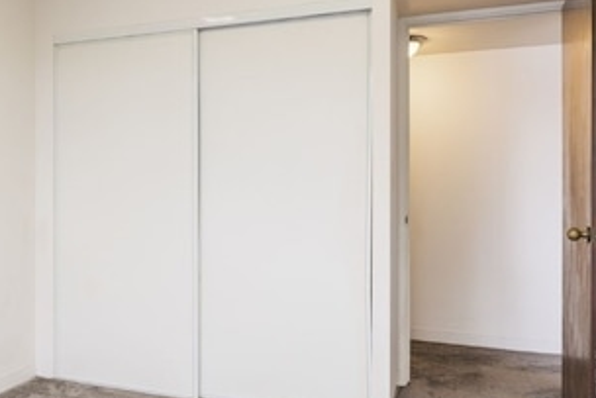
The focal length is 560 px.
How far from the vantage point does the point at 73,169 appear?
10.9ft

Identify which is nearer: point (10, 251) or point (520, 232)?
point (10, 251)

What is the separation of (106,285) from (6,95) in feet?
4.24

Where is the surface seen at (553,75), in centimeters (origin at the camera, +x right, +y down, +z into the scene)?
(184, -92, 450)

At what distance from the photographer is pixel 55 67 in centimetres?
333

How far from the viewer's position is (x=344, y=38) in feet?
9.72

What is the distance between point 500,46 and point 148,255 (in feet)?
10.2

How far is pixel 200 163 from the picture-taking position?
316cm

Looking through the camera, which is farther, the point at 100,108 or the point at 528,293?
the point at 528,293

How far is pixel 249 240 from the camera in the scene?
10.2 ft

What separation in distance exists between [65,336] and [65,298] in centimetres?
24

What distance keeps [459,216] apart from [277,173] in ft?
7.12

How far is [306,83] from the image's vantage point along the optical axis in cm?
302

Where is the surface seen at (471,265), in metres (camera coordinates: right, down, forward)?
(1.32, 0.52, 4.72)

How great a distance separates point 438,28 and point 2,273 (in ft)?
10.3

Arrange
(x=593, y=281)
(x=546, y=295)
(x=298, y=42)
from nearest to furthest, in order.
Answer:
(x=593, y=281), (x=298, y=42), (x=546, y=295)

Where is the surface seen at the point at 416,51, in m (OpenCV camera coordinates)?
(0.87, -1.12, 4.47)

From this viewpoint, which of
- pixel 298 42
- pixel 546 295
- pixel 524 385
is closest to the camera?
pixel 298 42

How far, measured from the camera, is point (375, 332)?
2.91 meters

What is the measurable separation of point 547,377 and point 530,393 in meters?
0.39

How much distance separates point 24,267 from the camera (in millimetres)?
3285

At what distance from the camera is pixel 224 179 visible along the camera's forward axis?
314 centimetres
